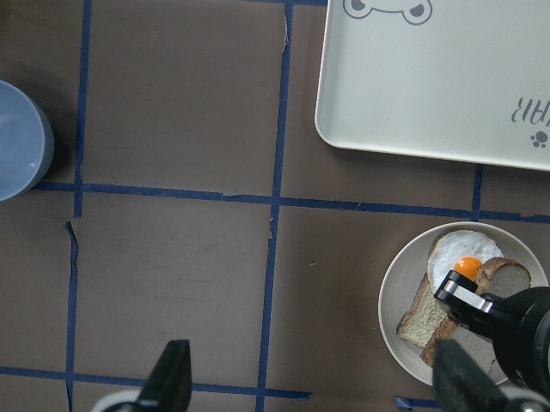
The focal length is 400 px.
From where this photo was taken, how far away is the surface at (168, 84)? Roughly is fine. 48 centimeters
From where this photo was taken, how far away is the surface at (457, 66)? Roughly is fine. 47 centimeters
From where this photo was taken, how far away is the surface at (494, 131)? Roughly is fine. 47 centimeters
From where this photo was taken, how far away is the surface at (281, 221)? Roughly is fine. 48 centimeters
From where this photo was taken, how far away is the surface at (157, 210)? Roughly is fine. 49 centimeters
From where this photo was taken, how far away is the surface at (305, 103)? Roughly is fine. 48 centimeters
